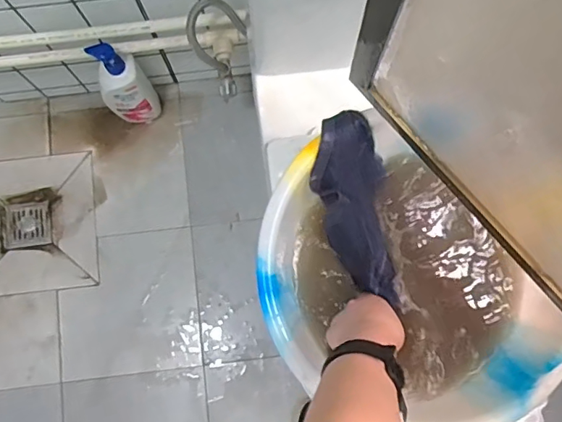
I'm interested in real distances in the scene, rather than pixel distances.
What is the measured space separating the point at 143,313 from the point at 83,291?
0.440ft

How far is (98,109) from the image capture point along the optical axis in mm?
1122

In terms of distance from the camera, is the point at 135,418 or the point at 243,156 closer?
the point at 135,418

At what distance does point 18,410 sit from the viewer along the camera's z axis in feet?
3.498

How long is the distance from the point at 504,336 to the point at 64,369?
0.860 m

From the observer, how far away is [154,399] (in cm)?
103.8

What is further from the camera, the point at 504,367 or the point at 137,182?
the point at 137,182

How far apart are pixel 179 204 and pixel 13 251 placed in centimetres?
36.6

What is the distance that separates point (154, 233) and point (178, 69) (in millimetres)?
375

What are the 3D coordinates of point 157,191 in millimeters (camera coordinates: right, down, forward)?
(-276, -43, 1122)

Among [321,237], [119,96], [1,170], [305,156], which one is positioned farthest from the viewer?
[1,170]

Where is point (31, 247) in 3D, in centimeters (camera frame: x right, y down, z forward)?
(-53.7, 7.9, 108.1)

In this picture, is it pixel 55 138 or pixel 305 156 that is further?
pixel 55 138

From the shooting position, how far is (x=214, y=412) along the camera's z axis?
103.9cm

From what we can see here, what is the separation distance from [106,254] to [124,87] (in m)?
0.360

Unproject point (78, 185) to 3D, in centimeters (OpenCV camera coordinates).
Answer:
(-44.5, -5.5, 110.3)

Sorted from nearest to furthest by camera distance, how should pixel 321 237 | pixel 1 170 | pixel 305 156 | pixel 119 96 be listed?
pixel 305 156
pixel 321 237
pixel 119 96
pixel 1 170

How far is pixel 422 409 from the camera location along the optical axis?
554mm

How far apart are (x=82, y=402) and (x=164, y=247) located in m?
0.354

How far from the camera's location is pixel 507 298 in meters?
0.624

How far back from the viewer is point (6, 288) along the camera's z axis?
3.520 ft

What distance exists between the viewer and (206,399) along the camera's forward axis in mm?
1044

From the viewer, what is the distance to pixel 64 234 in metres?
1.086
